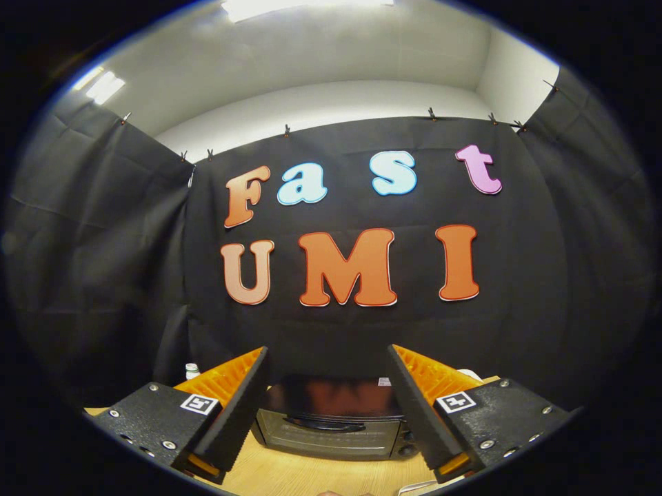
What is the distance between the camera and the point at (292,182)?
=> Looks like 0.944 meters.
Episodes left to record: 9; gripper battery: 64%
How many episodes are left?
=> There are 9 episodes left to record.
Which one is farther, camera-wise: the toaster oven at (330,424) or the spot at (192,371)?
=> Farther: the spot at (192,371)
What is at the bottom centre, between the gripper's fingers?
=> It is a toaster oven with a dark top.
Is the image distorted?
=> Yes, by a fisheye lens
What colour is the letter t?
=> Pinkish purple
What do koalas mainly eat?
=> Eucalyptus leaves
